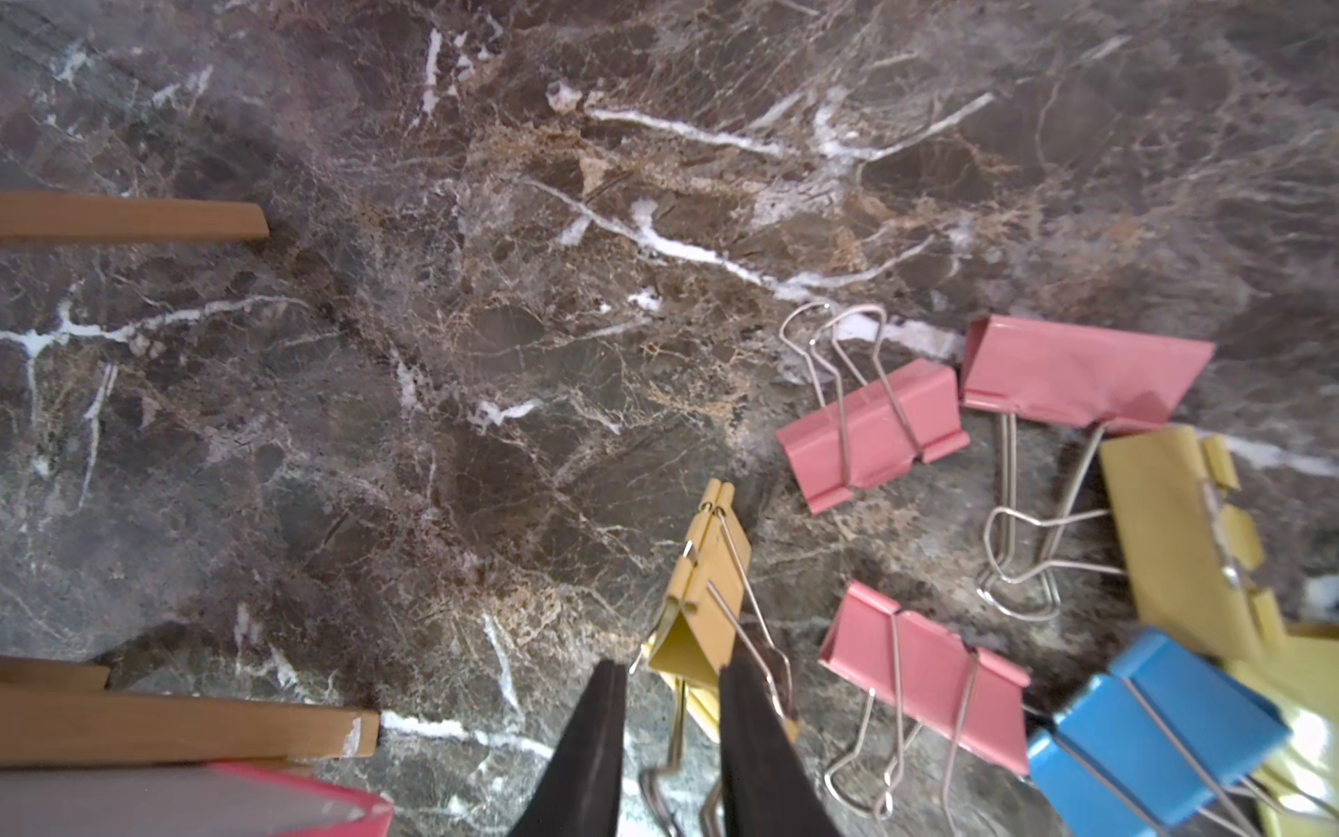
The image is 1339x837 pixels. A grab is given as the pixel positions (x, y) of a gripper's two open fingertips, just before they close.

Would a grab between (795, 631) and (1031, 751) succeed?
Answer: Yes

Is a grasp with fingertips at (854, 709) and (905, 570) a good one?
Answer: Yes

